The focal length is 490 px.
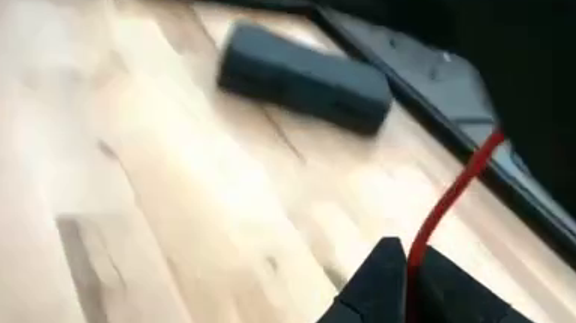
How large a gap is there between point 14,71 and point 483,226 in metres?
0.38

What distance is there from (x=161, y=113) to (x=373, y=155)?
0.594 feet

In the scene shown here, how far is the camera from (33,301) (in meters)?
0.24

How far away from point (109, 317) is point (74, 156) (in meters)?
0.12

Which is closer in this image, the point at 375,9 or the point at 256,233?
the point at 375,9

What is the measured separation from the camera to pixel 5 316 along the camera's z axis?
0.23m

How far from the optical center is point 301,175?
377 millimetres

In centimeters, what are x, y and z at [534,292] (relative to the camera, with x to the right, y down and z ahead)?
(18.6, 9.9, 34.1)

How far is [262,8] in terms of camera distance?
0.64 meters

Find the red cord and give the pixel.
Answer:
(450, 196)

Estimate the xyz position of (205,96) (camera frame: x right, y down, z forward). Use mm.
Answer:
(-67, -54, 429)

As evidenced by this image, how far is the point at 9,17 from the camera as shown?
1.423 feet

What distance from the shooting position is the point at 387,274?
0.08 m

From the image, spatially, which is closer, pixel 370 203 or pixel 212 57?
pixel 370 203

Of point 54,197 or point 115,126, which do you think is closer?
point 54,197

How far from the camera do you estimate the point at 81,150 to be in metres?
0.33

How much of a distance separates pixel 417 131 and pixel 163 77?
0.25 m

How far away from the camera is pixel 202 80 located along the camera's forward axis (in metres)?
0.45
